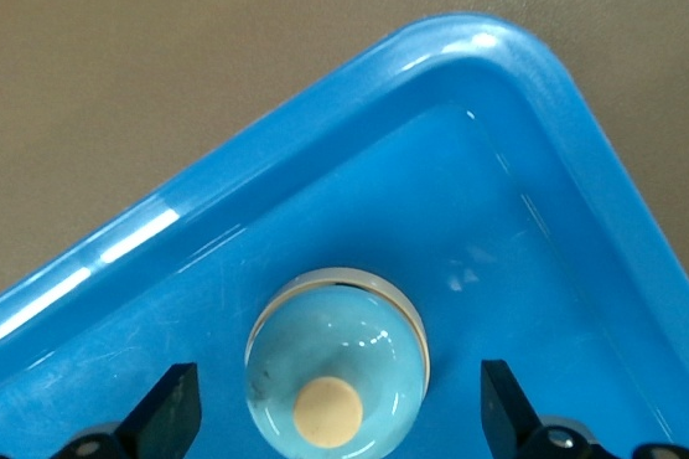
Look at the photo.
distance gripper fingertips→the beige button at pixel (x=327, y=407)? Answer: 0.027 m.
